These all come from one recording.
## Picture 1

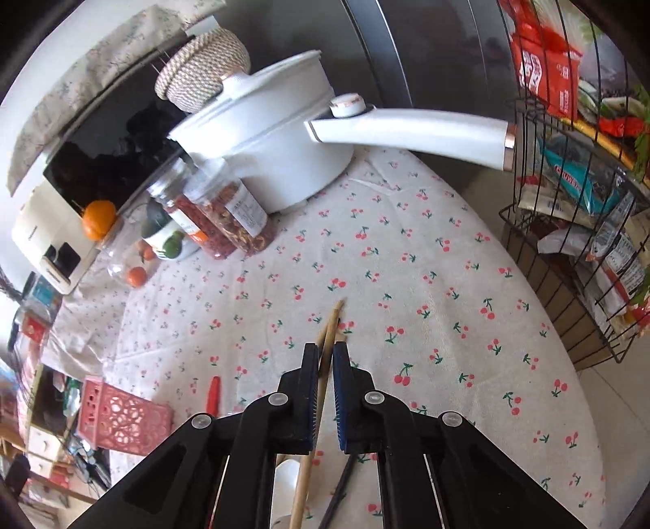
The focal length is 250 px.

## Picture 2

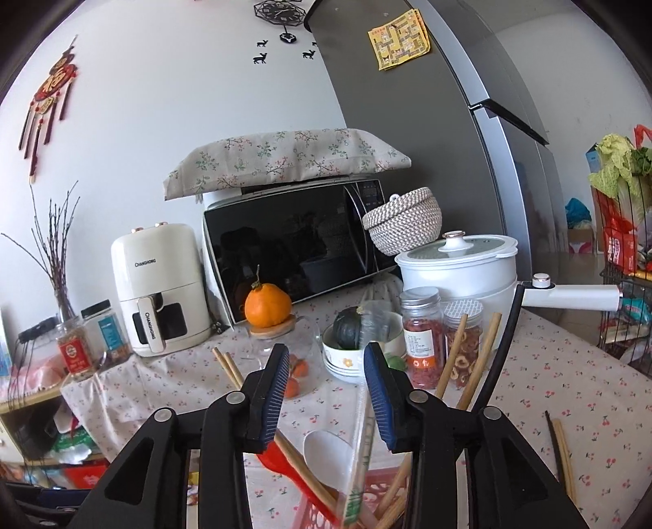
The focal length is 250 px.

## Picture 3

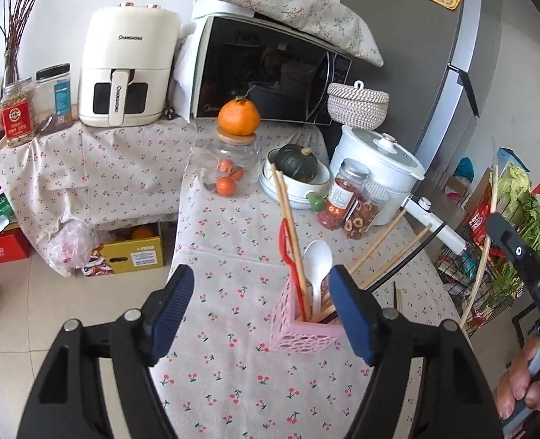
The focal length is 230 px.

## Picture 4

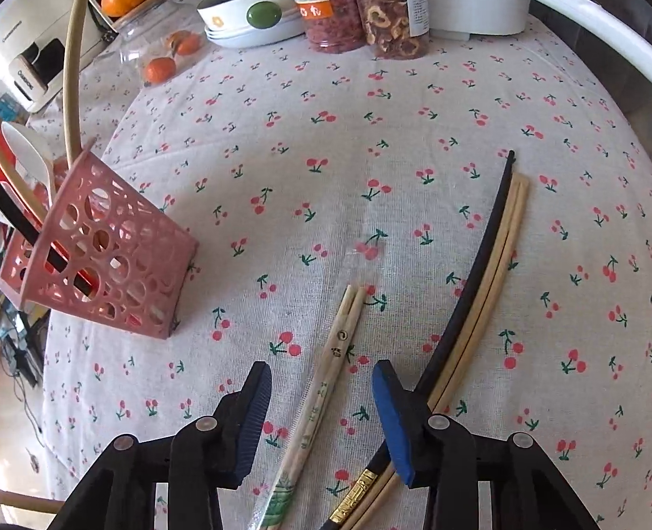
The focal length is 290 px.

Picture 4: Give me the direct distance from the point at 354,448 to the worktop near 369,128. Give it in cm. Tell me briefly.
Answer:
Estimated: 19cm.
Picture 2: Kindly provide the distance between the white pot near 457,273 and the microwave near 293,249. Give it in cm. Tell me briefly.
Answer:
That's roughly 34cm.
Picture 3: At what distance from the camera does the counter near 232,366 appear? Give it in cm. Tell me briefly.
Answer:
The depth is 24cm.
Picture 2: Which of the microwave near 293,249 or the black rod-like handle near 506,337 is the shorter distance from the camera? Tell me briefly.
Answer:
The black rod-like handle is nearer.
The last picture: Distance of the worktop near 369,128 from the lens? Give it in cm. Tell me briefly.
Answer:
18cm, roughly.
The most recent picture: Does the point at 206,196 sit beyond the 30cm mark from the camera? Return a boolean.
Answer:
false
